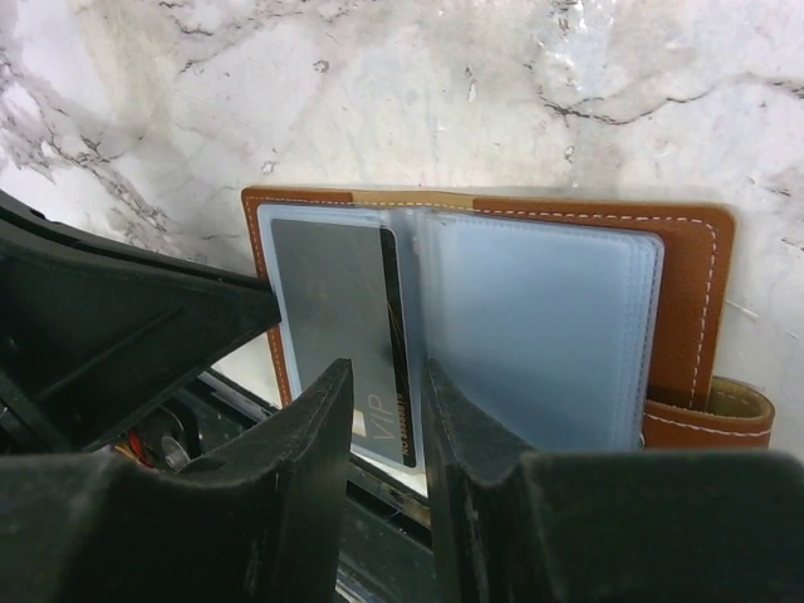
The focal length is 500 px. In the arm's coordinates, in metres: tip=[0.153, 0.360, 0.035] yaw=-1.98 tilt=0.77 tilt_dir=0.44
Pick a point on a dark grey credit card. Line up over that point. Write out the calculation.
Dark grey credit card: at (331, 303)
Going straight down, the gripper lands at: (400, 358)
Offset right in the image ≈ -0.029 m
Offset up in the image ≈ 0.011 m
Image right, in the arm's axes = (cos(yaw), sin(yaw)) = (cos(-1.98), sin(-1.98)) = (-0.398, -0.917)
Image up, in the arm's axes = (-sin(yaw), cos(yaw)) = (0.917, -0.398)
Move = offset right · image right + offset up · image up = -0.029 · (-0.398, -0.917) + 0.011 · (0.917, -0.398) = (0.022, 0.022) m
Target = tip + move = (0.153, 0.360) + (0.022, 0.022) = (0.175, 0.382) m
Distance to move = √(0.022² + 0.022²) = 0.031 m
Lined up to begin with (within 0.02 m)? 0.031 ≥ 0.02, so no
